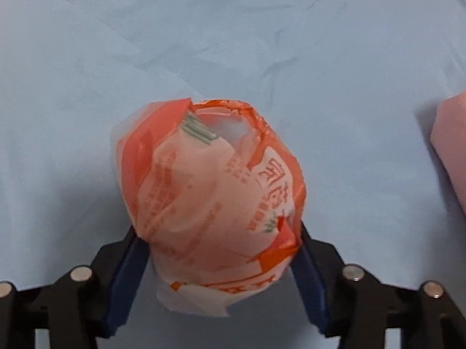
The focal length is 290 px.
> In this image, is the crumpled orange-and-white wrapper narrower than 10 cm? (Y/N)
Y.
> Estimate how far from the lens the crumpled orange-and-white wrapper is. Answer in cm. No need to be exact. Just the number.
9
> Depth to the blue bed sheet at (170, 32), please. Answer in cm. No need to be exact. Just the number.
20
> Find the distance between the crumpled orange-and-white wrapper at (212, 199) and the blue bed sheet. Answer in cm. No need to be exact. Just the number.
15
